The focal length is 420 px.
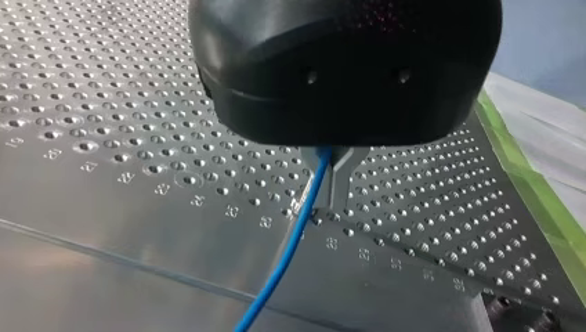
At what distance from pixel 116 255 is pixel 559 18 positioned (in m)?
1.08

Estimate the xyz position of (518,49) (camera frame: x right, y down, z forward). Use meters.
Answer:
(0.502, -0.295, 0.957)

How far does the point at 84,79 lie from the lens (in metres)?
0.30

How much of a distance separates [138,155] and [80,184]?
0.04 meters

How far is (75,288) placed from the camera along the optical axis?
168mm

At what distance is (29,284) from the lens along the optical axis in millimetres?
163

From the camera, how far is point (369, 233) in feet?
0.85

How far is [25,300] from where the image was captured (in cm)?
15.8

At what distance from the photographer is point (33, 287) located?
0.16 meters

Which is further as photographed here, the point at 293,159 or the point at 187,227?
the point at 293,159

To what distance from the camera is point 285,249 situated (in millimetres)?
223

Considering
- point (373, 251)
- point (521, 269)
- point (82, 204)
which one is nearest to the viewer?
point (82, 204)

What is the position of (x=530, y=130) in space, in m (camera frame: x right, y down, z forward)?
(0.314, -0.065, 0.570)

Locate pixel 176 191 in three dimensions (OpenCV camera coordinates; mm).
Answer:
(-68, 7, 234)

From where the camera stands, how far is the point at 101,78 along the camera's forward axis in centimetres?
30.5

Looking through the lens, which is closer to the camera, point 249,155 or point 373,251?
point 373,251

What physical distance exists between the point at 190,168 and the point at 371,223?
0.12m

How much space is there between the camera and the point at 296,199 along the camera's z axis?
0.26 metres

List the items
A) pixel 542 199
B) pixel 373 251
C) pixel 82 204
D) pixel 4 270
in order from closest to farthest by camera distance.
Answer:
pixel 4 270 < pixel 82 204 < pixel 373 251 < pixel 542 199

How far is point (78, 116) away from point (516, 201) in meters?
0.35

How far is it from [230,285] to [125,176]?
3.49 inches

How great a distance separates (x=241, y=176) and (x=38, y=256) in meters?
0.12

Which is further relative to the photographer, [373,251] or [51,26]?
[51,26]
